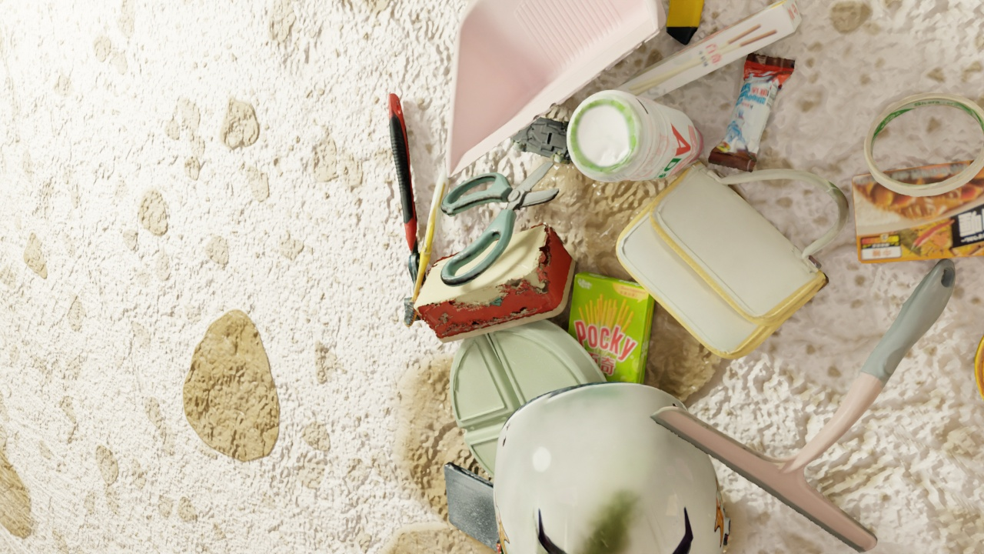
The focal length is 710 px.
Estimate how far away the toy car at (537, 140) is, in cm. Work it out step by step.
Edge pixels: (511, 138), (567, 149)
Real size across the view ≈ 6.0 cm
Apparent size = sqrt((567 - 511)^2 + (149 - 138)^2) = 57 px
Depth = focal length * real size / apparent size = 710 * 6.0 / 57 = 74.7 cm
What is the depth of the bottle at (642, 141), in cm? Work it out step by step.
Edge pixels: (566, 137), (702, 137)
Real size across the view ≈ 11.5 cm
Apparent size = 702 - 566 = 136 px
Depth = focal length * real size / apparent size = 710 * 11.5 / 136 = 60.0 cm
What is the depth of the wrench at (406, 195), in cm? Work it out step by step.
Edge pixels: (394, 93), (413, 320)
Real size across the view ≈ 27.3 cm
Apparent size = sqrt((413 - 394)^2 + (320 - 93)^2) = 228 px
Depth = focal length * real size / apparent size = 710 * 27.3 / 228 = 85.0 cm
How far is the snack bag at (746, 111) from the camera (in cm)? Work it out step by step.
Edge pixels: (772, 56), (730, 167)
Real size across the view ≈ 10.5 cm
Apparent size = sqrt((772 - 730)^2 + (167 - 56)^2) = 119 px
Depth = focal length * real size / apparent size = 710 * 10.5 / 119 = 62.6 cm
